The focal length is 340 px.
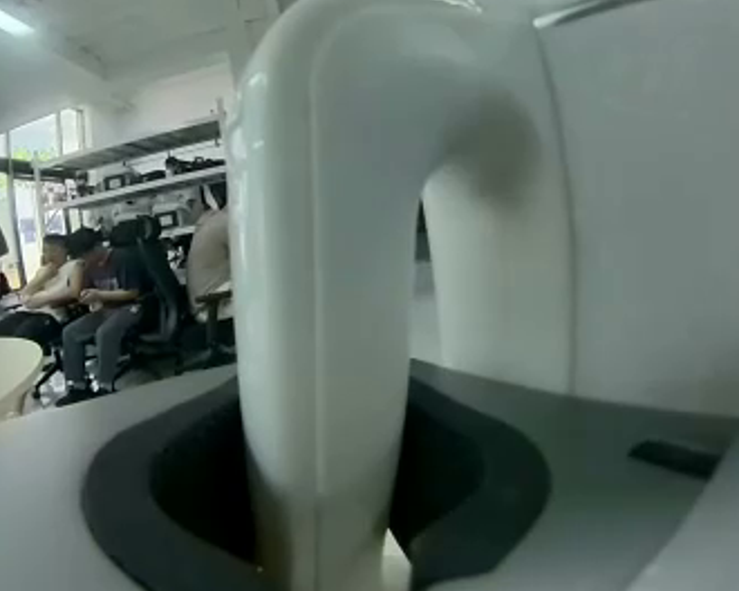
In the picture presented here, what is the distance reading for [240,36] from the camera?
2220mm

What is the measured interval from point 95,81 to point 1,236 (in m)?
3.164

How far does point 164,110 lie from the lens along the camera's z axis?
12.997ft

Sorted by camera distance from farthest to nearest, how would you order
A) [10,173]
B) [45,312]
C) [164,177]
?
[10,173] → [164,177] → [45,312]

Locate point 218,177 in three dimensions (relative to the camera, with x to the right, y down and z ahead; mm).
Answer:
(-1142, -859, 2277)

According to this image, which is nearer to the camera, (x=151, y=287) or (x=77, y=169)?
(x=151, y=287)

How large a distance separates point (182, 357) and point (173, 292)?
2.174 ft

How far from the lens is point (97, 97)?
2.375m

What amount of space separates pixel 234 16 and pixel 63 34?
1475mm

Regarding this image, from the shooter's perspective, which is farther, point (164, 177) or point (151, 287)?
point (164, 177)

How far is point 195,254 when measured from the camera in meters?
1.791

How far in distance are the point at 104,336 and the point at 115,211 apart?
155.4 centimetres

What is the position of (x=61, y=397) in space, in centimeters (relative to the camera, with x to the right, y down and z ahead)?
(-187.5, 79.8, 168.0)

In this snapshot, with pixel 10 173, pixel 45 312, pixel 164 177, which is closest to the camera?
pixel 45 312

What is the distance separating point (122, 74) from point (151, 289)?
7.312 feet

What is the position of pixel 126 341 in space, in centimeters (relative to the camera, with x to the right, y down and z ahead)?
(-156.1, 39.3, 194.0)

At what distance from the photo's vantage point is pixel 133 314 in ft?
5.945

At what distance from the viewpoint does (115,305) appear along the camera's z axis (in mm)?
1841

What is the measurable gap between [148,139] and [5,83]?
186.0 cm

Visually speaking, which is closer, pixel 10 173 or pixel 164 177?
pixel 164 177

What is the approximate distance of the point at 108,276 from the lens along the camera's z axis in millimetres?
1853

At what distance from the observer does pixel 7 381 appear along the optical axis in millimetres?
491

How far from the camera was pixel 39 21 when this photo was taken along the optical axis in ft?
3.785
